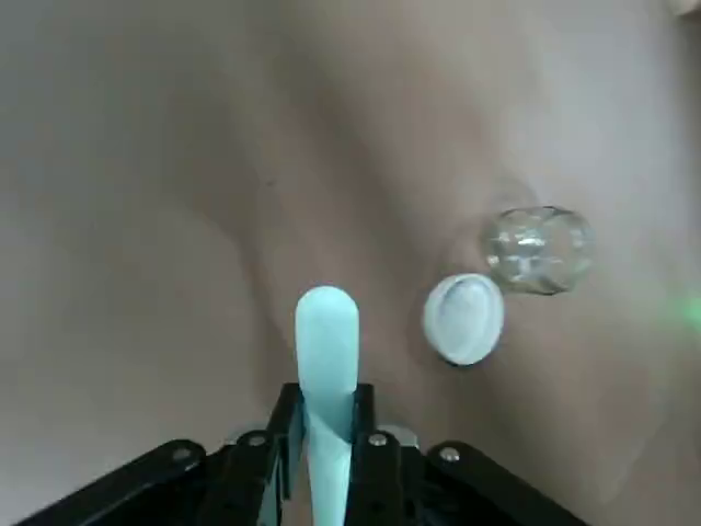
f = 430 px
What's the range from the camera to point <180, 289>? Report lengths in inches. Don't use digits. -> eleven inches
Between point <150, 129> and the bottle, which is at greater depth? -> the bottle
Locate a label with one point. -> not visible
